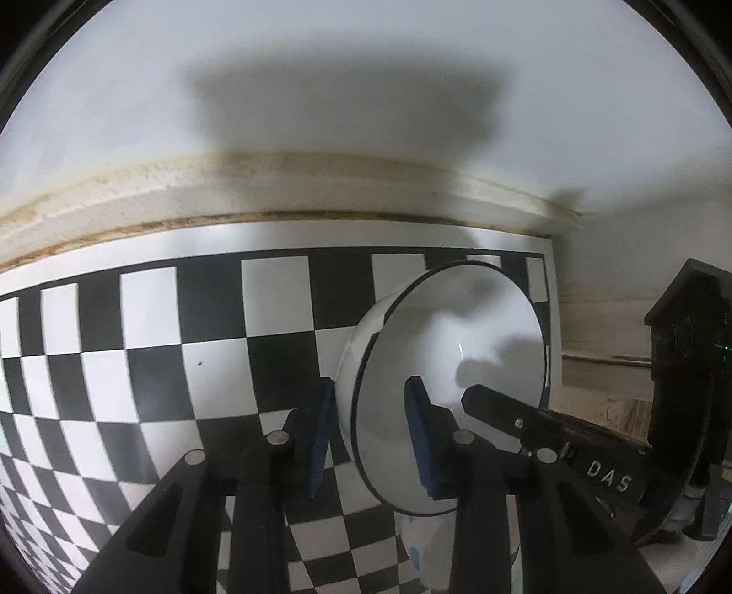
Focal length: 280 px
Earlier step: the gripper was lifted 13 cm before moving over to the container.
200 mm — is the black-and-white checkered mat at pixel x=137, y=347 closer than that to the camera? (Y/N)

Y

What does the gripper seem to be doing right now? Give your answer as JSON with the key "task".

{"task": "reaching for or handling a white, dark-rimmed container"}

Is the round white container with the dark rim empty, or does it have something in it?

It looks empty.

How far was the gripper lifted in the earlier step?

The gripper was lifted 13 cm.

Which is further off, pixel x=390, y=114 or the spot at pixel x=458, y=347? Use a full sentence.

Measured from the camera, the farther of pixel x=390, y=114 and the spot at pixel x=458, y=347 is the spot at pixel x=458, y=347.

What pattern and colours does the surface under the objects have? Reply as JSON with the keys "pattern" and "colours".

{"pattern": "checkered", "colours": ["black", "white"]}

